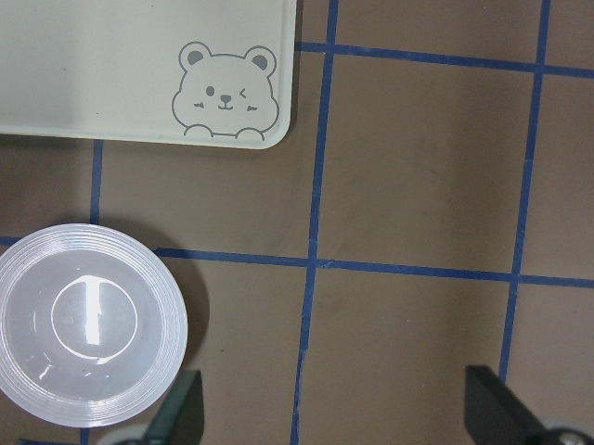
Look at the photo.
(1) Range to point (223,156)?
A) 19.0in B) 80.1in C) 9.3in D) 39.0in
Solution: A
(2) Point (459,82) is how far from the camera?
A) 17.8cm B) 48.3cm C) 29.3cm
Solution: B
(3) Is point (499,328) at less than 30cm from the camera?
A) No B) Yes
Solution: A
